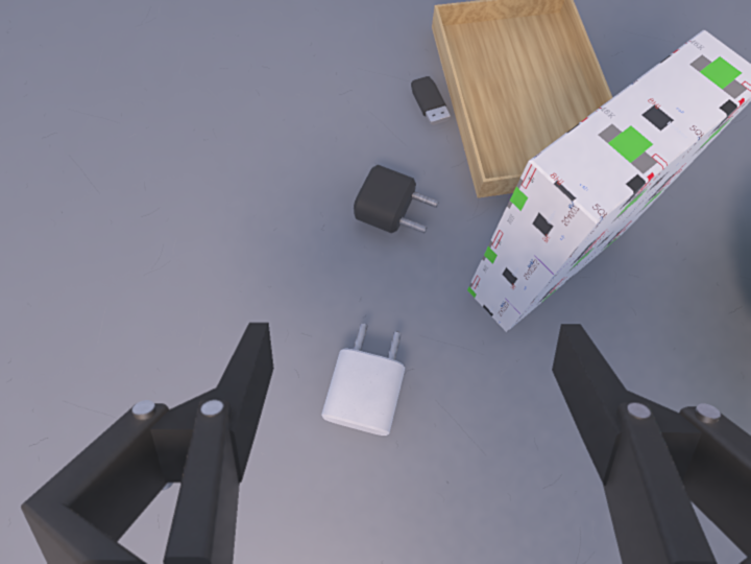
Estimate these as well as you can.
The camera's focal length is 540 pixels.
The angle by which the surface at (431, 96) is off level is 0°.
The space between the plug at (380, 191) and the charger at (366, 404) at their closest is 6.0 cm.
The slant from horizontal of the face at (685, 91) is 0°.
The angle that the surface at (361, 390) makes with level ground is 0°.
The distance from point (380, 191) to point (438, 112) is 8.2 cm.
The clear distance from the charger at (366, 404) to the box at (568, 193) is 5.0 cm.
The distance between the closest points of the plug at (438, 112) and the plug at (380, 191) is 5.1 cm.
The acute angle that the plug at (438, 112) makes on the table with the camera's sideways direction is 70°.
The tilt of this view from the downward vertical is 22°.
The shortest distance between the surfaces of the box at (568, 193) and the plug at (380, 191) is 4.1 cm.
